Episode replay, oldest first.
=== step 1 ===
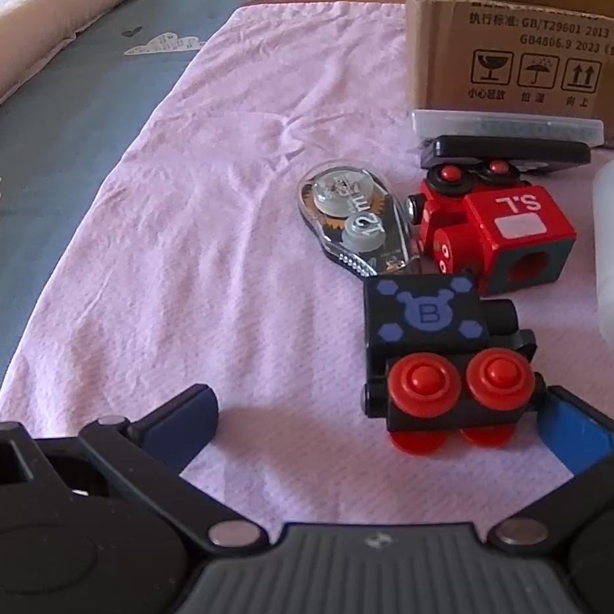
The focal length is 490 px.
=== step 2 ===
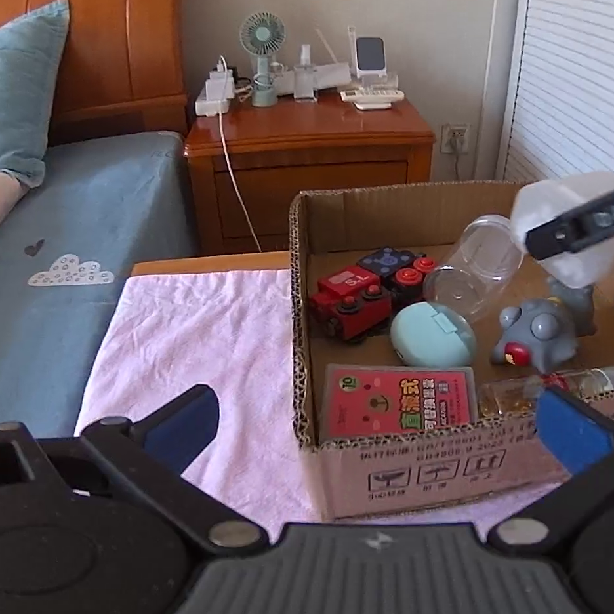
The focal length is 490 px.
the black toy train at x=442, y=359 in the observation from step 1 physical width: 4.5 cm
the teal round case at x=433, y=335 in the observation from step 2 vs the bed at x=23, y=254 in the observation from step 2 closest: the teal round case
